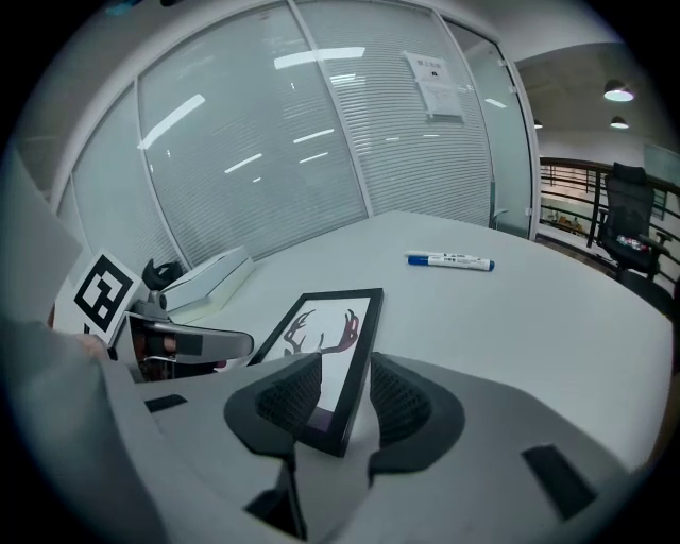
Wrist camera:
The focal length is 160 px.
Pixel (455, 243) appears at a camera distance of 32cm.
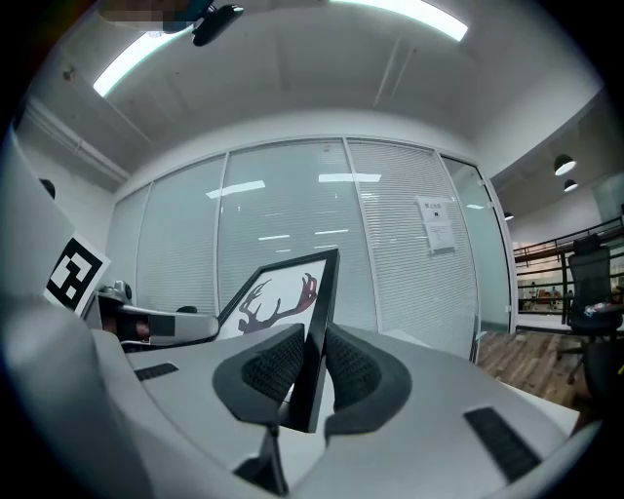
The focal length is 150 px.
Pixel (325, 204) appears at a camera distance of 109cm.
